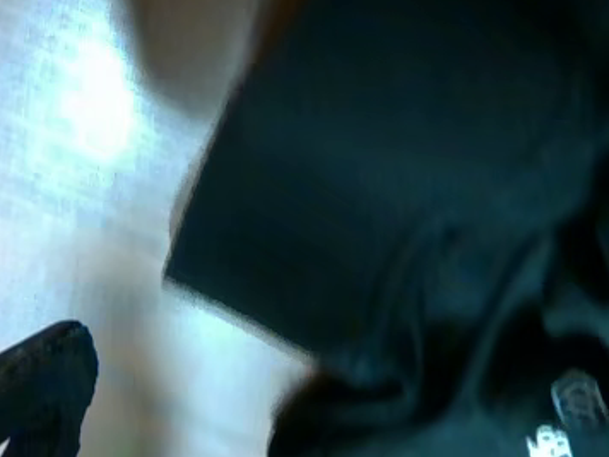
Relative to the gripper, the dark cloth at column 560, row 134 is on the right.
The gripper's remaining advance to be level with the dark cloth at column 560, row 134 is 5.6 cm.
